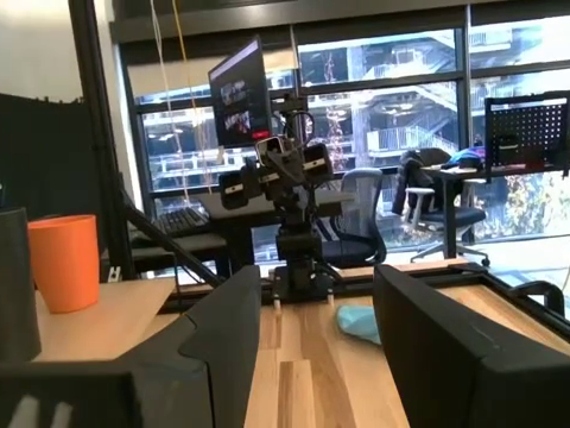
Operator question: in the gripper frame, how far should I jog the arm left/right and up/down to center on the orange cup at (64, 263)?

Left by 255 millimeters, down by 144 millimeters

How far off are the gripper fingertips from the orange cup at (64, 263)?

Approx. 408 millimeters

